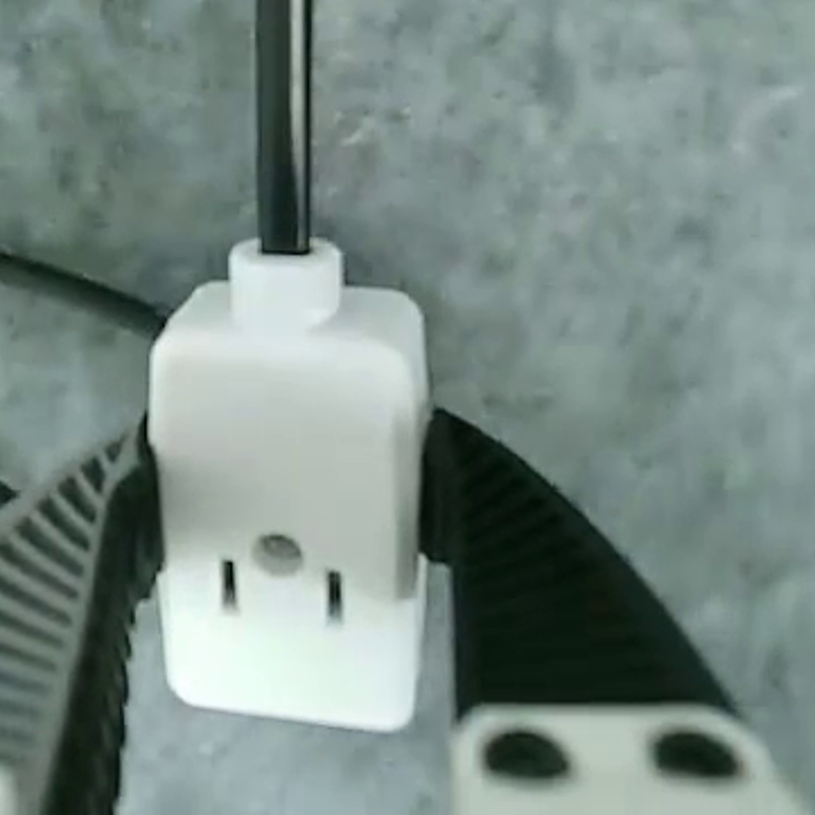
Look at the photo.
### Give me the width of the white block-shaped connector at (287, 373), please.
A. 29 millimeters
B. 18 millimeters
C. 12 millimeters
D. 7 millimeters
A

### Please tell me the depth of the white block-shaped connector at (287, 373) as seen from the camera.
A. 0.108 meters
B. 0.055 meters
A

